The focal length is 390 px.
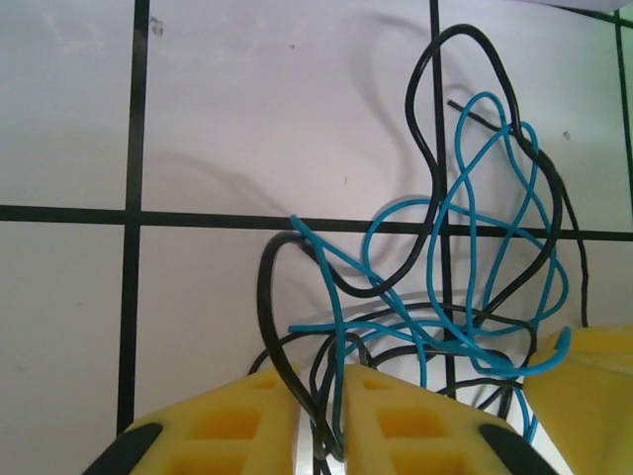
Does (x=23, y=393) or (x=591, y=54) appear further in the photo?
(x=591, y=54)

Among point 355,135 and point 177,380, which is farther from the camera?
point 355,135

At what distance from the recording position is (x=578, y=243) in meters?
0.16

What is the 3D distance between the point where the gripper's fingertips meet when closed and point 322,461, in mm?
33

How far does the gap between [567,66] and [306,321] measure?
154mm

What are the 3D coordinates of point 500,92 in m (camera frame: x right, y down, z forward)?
(0.073, -0.057, 0.151)

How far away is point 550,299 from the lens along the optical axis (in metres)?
0.15

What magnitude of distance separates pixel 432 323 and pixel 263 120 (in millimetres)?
85

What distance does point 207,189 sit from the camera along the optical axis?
0.368 ft

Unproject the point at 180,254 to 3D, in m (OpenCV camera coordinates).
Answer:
(-0.037, 0.004, 0.108)

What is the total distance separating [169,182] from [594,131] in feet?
0.57

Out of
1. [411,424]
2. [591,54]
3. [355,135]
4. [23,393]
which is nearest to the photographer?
[411,424]

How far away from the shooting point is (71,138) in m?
0.10

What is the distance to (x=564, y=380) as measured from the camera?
10.1 centimetres

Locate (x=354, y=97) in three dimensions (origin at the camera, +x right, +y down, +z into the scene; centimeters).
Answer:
(1.3, -4.7, 13.0)

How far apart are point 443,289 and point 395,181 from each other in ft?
0.13

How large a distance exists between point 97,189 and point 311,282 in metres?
0.06

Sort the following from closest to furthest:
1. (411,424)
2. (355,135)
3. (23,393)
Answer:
(411,424) → (23,393) → (355,135)

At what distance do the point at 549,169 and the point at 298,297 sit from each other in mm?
113

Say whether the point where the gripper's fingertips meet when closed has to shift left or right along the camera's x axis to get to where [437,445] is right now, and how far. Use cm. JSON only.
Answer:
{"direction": "right", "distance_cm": 1.7}

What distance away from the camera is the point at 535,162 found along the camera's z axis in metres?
0.15

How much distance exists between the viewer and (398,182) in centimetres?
13.2

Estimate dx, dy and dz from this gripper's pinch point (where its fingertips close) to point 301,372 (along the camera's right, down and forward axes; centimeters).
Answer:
(-0.5, 0.5, 2.2)

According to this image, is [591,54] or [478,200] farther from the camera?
[591,54]

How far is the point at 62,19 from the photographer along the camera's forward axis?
0.343 ft

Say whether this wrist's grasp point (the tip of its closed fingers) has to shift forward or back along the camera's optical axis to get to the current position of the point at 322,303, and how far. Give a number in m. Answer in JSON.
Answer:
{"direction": "forward", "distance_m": 0.026}

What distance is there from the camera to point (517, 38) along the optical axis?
157mm
